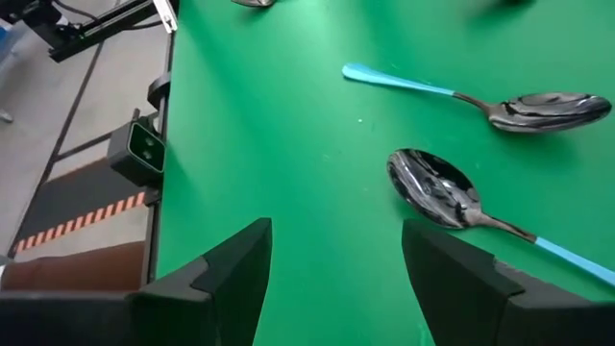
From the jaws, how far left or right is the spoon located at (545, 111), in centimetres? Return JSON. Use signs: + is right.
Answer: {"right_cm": 13.9}
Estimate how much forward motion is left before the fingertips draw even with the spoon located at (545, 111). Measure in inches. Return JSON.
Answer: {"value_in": 4.0}
